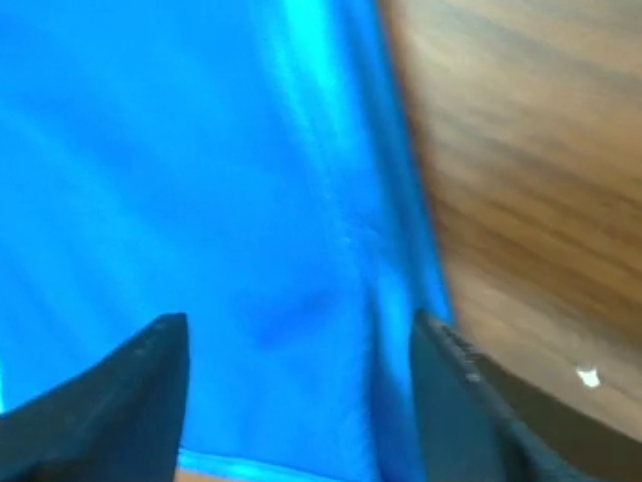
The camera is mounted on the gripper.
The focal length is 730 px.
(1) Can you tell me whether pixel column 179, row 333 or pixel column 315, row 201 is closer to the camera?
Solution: Pixel column 179, row 333.
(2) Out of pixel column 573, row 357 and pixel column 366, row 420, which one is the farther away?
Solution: Pixel column 366, row 420.
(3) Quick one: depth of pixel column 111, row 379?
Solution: 10.3 cm.
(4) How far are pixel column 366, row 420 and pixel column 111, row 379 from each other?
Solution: 10.7 cm.
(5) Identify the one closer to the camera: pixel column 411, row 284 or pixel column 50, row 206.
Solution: Pixel column 411, row 284.
